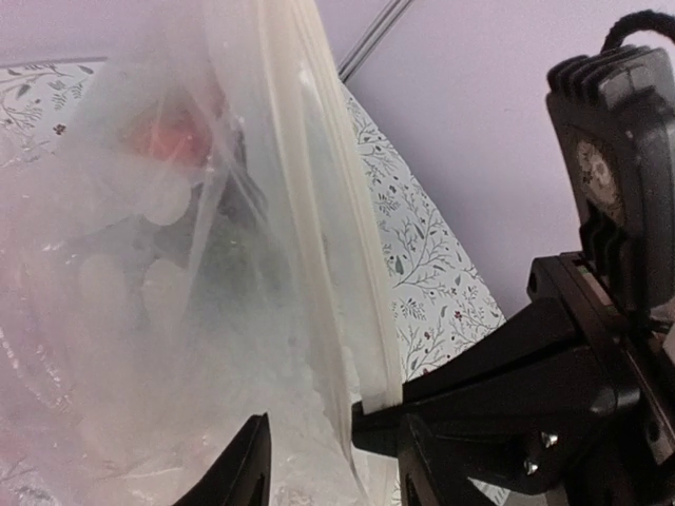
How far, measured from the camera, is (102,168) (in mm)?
332

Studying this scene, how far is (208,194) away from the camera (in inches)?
15.46

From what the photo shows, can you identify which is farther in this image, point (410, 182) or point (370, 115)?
point (370, 115)

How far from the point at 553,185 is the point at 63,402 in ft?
2.49

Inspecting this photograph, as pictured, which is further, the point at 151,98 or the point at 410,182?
the point at 410,182

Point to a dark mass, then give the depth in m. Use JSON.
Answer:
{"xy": [227, 258], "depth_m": 0.372}

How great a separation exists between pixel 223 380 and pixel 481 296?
49.6 centimetres

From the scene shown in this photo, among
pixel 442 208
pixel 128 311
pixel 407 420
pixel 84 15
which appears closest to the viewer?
pixel 407 420

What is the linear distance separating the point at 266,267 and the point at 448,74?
56.0 centimetres

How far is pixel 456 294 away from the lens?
58.1 cm

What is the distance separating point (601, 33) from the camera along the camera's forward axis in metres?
0.43

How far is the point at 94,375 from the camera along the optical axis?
0.774ft

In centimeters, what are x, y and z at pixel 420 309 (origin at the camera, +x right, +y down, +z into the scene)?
(12.4, 8.8, 50.5)

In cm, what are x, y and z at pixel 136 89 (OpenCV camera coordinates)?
(-27.1, -21.9, 41.0)

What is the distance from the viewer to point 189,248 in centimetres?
35.2

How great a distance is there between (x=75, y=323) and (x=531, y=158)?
724mm

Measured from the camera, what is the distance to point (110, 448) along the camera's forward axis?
0.21 metres

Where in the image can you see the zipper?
(311, 221)

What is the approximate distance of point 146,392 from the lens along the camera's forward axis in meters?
0.26
